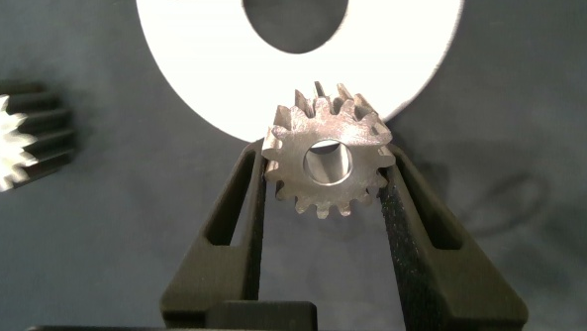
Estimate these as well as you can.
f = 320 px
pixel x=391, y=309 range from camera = 191mm
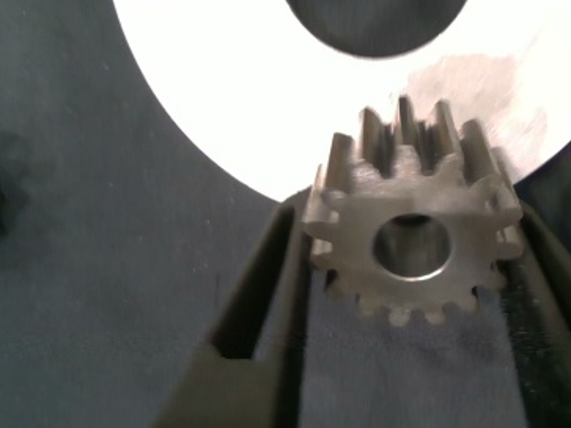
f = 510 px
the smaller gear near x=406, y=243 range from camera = 108mm
